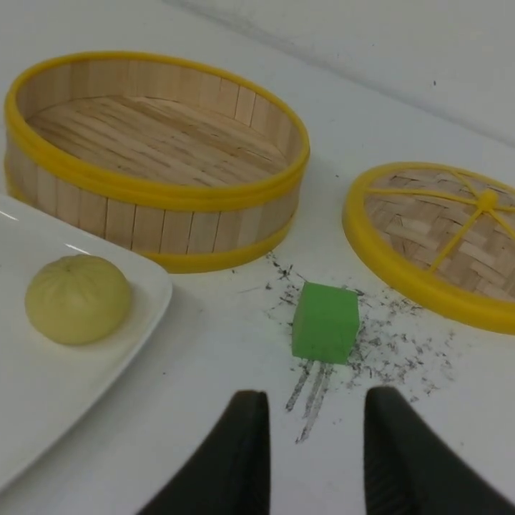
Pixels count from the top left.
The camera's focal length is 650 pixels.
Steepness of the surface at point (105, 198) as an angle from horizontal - 90 degrees
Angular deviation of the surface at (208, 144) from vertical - 89 degrees
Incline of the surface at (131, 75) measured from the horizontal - 82 degrees
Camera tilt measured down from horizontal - 36 degrees
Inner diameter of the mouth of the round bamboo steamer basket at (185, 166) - 0.213 m
